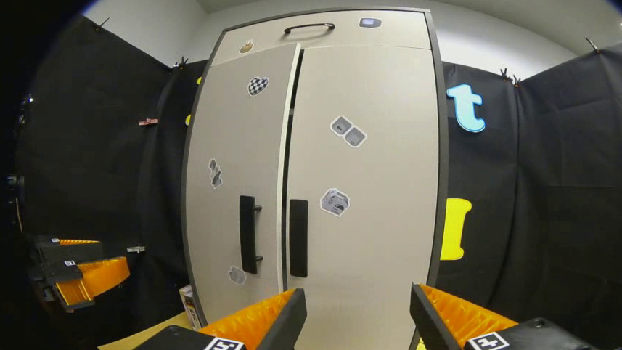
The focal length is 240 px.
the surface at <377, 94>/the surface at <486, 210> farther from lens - the surface at <486, 210>
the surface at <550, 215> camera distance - 54.4cm
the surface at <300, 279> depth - 36.5cm
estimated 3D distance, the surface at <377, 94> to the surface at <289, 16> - 35.6cm
